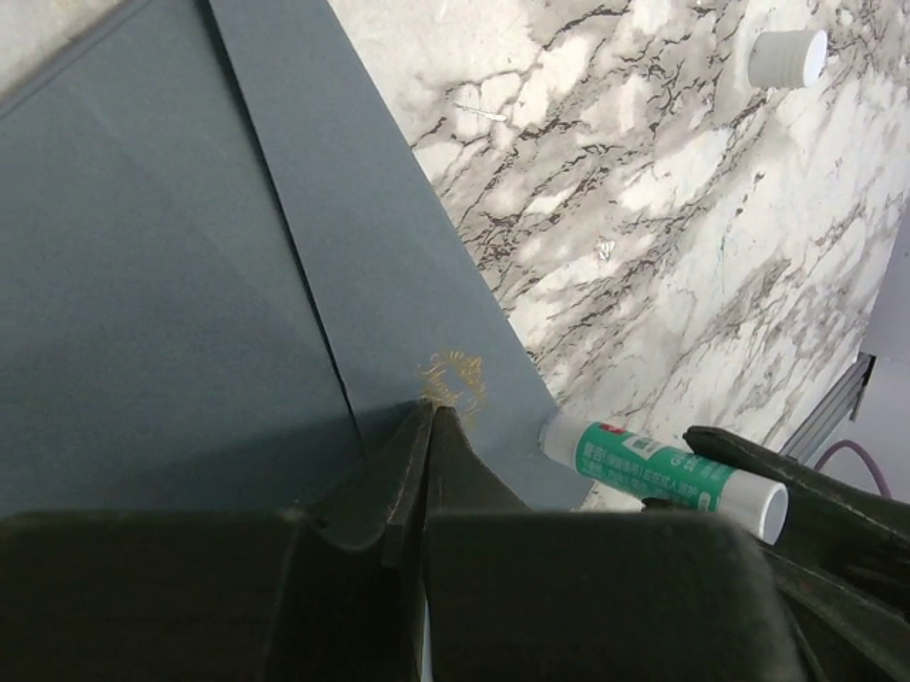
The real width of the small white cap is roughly 1.1 inches.
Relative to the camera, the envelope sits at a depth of 4.0 inches.
